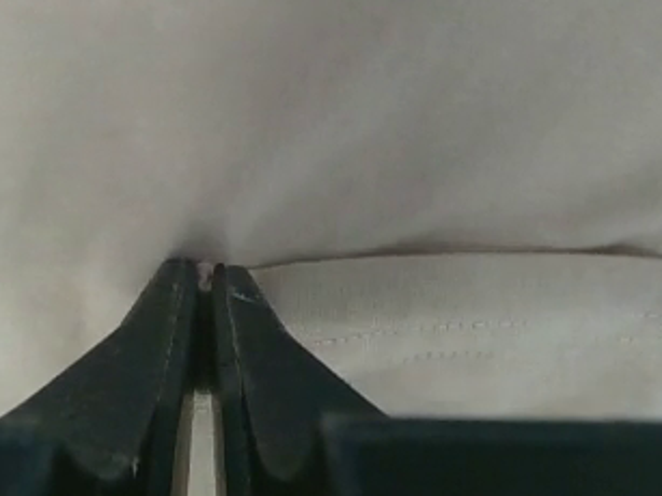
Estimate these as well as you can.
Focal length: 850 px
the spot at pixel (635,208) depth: 15.6 centimetres.
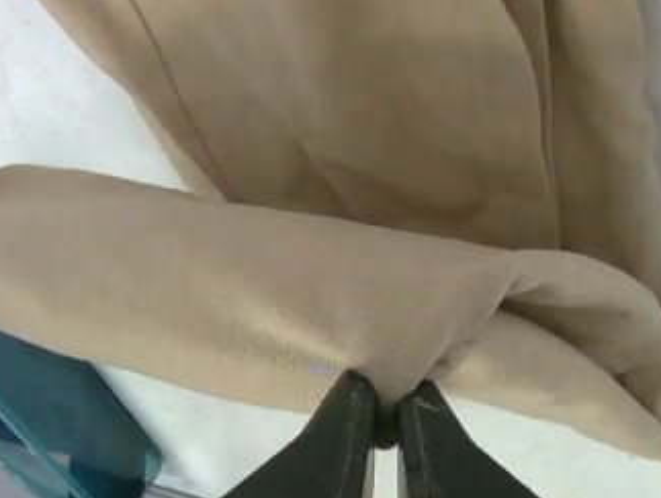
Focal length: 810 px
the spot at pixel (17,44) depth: 41.0 centimetres.
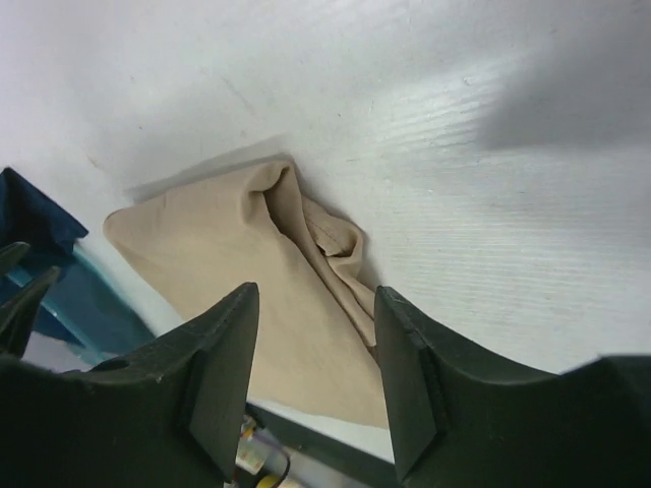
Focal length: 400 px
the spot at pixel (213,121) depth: 23.3 centimetres.
